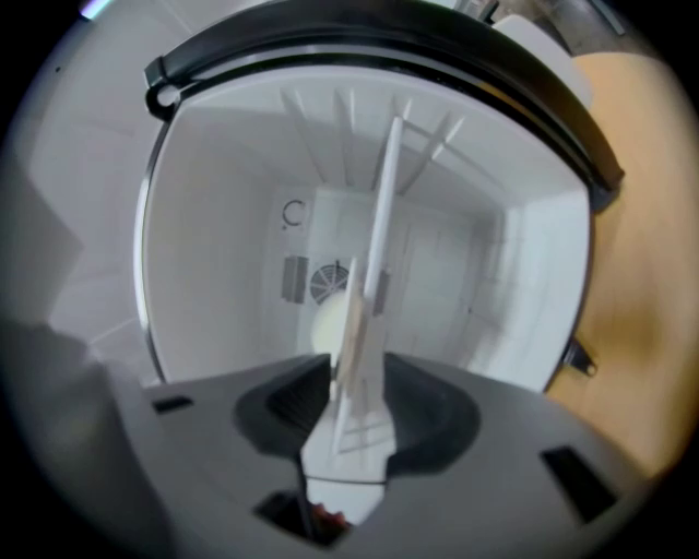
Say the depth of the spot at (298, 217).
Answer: About 271 millimeters
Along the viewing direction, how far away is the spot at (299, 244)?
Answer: About 278 millimeters
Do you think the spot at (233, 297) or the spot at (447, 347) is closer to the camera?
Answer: The spot at (233, 297)
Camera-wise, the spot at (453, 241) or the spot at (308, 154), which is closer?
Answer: The spot at (308, 154)
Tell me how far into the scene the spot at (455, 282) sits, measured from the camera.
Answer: About 276 millimeters
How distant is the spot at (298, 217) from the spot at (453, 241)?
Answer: About 280 millimeters
